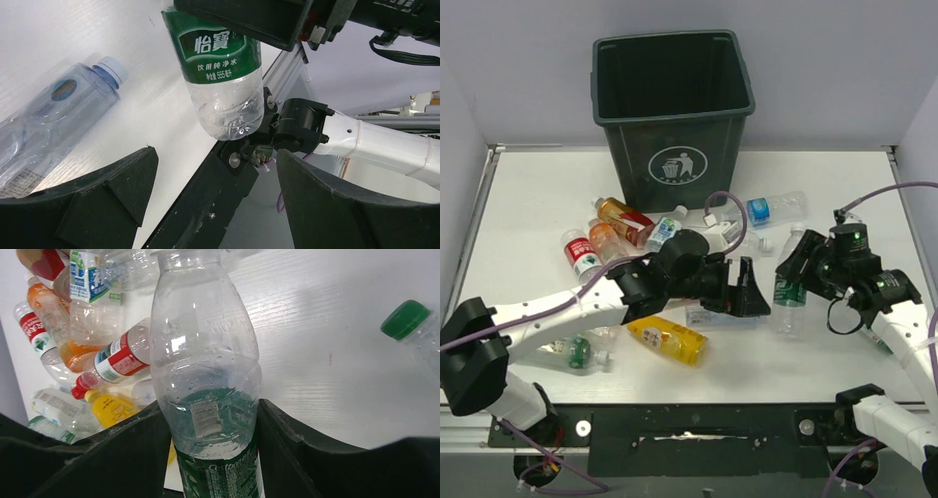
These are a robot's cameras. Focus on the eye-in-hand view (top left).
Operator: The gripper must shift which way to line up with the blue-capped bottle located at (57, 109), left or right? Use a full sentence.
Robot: With the gripper as reference, the blue-capped bottle located at (57, 109) sits to the left.
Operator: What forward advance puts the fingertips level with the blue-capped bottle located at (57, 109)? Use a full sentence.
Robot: Along where the gripper points, the separation between its tips and the blue-capped bottle located at (57, 109) is 8.0 cm.
